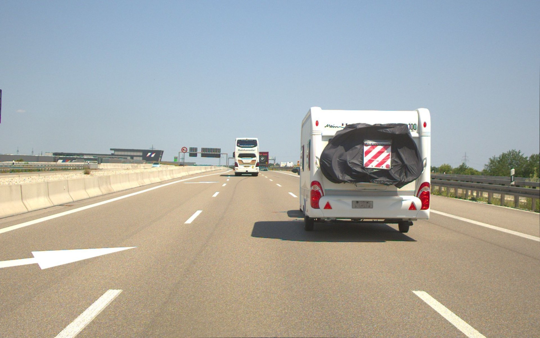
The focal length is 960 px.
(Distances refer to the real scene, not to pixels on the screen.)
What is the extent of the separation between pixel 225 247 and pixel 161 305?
6.79m

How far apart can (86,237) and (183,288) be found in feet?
24.4

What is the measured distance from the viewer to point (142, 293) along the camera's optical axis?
11048 mm

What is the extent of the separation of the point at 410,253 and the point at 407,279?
3602 mm

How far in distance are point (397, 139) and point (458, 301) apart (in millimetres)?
6337

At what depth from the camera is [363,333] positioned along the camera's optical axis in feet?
28.0

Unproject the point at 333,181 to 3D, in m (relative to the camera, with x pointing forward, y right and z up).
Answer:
(16.80, 1.14, -0.27)

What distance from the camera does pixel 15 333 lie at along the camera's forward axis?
8.37 meters

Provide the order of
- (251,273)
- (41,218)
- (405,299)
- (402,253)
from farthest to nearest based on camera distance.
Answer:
(41,218)
(402,253)
(251,273)
(405,299)

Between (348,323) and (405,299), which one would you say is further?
(405,299)

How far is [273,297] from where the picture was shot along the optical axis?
35.6 feet

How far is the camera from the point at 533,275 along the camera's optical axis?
13.1 metres

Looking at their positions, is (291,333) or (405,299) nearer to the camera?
(291,333)

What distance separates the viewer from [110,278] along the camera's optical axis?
40.4 feet

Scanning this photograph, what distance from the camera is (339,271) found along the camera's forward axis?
13204 millimetres

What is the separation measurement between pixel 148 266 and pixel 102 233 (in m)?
6.01

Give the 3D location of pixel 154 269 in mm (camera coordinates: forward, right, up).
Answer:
(13363, -1574, -1432)

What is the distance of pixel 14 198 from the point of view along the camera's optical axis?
25367 mm

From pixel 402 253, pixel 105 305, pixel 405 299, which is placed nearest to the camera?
pixel 105 305

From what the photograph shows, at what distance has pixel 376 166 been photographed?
1633 cm

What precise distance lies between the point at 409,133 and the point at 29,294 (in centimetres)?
773

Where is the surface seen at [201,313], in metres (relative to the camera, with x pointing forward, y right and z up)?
(9.55, -0.67, -1.46)

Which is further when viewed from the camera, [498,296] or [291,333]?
[498,296]
